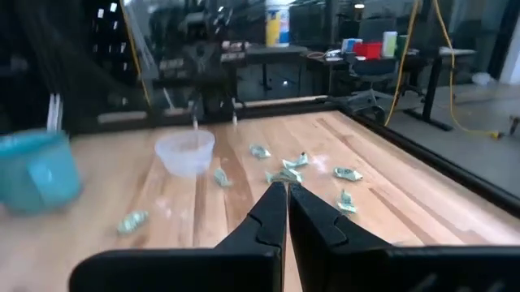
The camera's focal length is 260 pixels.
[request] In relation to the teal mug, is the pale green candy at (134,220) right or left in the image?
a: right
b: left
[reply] a
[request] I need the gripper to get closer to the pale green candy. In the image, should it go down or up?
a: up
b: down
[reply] b
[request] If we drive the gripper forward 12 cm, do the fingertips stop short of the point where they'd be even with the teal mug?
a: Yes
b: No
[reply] a
